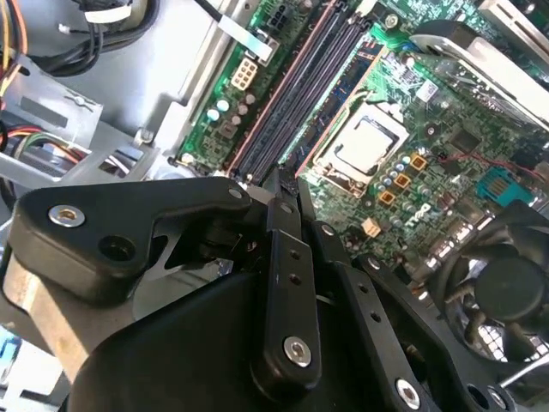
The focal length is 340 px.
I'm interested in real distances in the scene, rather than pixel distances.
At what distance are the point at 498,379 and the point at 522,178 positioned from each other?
0.505 feet

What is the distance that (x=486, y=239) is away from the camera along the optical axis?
0.242m

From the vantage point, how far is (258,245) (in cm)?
11.0

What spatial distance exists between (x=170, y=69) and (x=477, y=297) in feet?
0.883

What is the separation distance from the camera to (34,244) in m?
0.064

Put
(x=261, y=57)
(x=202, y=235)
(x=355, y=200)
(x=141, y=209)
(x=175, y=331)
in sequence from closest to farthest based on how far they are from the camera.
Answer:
(x=175, y=331), (x=141, y=209), (x=202, y=235), (x=261, y=57), (x=355, y=200)

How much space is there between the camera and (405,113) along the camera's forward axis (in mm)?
254

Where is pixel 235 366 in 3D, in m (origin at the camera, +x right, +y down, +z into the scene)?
(-0.007, 0.030, 0.062)

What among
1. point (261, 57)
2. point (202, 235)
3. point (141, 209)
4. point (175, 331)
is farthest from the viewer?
point (261, 57)

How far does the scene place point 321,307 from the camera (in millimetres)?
89

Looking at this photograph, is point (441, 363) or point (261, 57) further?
point (261, 57)

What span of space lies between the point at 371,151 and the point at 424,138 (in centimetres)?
4.3

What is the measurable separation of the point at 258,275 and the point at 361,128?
0.635 feet

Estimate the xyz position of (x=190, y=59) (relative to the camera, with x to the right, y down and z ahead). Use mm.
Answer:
(-61, -106, 245)

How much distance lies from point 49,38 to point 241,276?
0.814 feet

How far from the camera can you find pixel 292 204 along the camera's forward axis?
0.446ft

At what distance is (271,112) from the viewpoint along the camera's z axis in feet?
0.797

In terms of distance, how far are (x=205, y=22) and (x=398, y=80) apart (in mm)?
142

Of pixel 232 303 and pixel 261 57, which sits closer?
pixel 232 303

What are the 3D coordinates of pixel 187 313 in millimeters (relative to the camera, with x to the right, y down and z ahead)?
(-17, 22, 68)

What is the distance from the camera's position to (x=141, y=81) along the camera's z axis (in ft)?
0.826

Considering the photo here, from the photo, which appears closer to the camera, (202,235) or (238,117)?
(202,235)

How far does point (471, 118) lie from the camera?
0.257 metres
